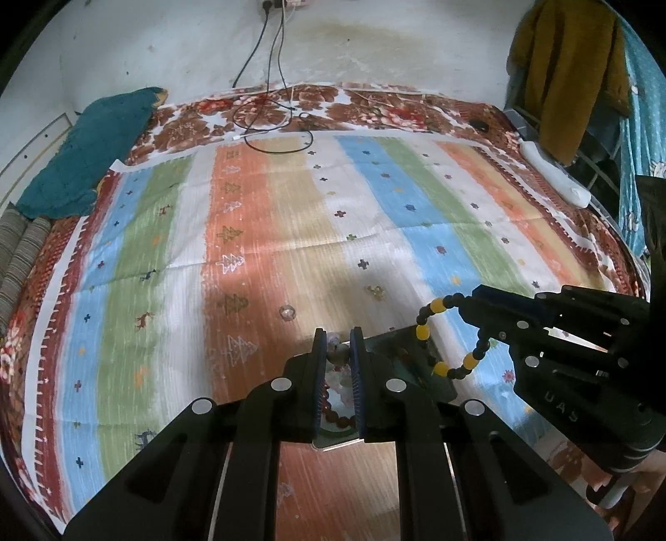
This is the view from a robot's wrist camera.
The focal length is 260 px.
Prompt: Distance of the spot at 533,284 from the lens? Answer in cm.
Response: 38.9 centimeters.

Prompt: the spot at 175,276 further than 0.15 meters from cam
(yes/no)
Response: yes

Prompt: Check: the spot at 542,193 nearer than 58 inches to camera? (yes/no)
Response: yes

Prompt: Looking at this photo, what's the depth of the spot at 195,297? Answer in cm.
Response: It's about 30.6 centimeters away.

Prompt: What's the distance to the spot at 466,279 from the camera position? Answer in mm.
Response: I'd estimate 379 millimeters.

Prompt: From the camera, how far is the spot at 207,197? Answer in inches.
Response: Approximately 17.1 inches.

